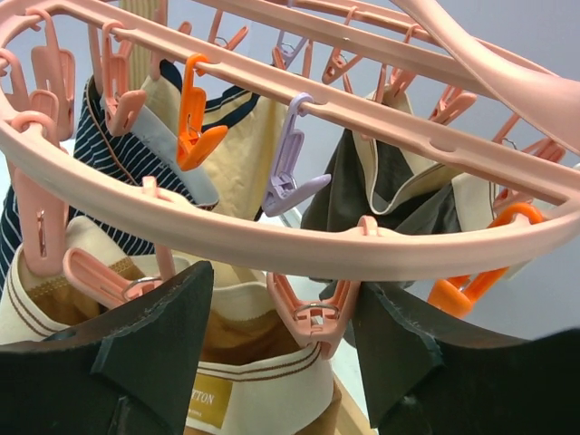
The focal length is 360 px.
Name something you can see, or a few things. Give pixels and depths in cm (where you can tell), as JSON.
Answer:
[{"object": "round pink plastic hanger ring", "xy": [227, 236]}, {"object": "pink plastic clip", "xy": [313, 320], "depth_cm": 13.8}]

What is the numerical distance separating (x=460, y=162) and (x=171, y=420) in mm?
141

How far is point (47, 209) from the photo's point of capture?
0.492 feet

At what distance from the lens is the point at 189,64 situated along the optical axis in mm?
188

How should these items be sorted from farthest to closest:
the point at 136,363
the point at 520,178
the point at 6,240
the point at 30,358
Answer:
1. the point at 6,240
2. the point at 520,178
3. the point at 136,363
4. the point at 30,358

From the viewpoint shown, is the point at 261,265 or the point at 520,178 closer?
the point at 261,265

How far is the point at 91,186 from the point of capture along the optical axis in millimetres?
97

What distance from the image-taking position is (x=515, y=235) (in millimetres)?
107

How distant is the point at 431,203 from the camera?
1.057 ft

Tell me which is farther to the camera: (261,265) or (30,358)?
(261,265)

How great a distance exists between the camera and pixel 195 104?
208 millimetres

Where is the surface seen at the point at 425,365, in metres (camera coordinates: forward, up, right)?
(0.062, -0.025, 0.023)

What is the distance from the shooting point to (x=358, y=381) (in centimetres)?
50.1

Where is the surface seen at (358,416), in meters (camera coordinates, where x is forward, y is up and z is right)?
(0.418, -0.231, 0.078)

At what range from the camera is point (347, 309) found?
0.131 metres

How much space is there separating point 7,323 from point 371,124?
183 millimetres

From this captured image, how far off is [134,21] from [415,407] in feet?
0.749

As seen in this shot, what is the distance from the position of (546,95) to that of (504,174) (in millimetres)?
49
